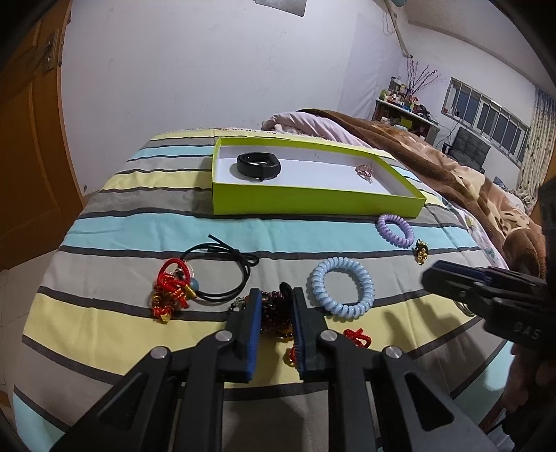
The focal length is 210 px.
I want to know how far the spot at (202, 221) is from the camera.
A. 5cm
B. 19cm
C. 38cm
D. 9cm
=> B
I'd like to know which is nearer the camera: the black wristband at (259, 166) or the striped bedspread at (139, 223).
A. the black wristband
B. the striped bedspread
=> B
What's the distance from my viewpoint to the lime-green box at (312, 202)?
A. 21cm
B. 36cm
C. 62cm
D. 12cm
=> A
quick check: the spot at (424, 135) or the spot at (312, 224) closer to cam?
A. the spot at (312, 224)
B. the spot at (424, 135)
=> A
